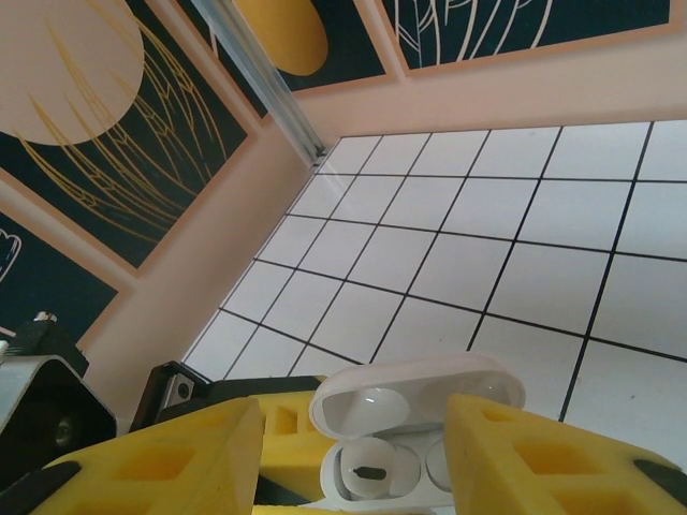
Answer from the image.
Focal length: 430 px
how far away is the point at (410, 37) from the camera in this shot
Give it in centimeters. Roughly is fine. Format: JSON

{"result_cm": 58}

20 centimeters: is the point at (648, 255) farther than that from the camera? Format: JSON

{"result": true}

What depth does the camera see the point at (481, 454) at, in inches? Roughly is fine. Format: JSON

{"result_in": 3}

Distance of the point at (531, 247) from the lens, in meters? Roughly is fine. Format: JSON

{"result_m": 0.47}

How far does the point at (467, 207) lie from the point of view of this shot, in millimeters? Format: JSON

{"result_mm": 558}

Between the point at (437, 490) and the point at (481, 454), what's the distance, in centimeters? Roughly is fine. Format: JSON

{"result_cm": 5}

